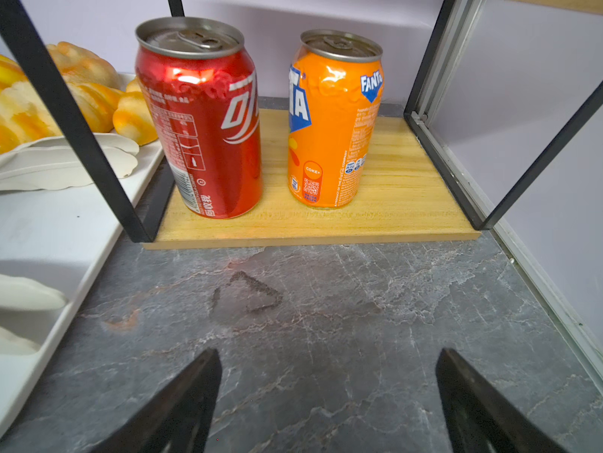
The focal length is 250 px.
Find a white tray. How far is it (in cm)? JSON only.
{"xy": [41, 234], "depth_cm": 18.7}
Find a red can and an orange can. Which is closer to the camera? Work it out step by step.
Red can: pixel (194, 65), depth ≈ 12.8 cm
Orange can: pixel (335, 71), depth ≈ 14.9 cm
Comparison: 12.8 < 14.9
Closer to the camera: red can
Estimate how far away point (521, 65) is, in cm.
29.4
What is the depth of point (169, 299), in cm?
17.4
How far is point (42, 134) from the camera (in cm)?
22.1
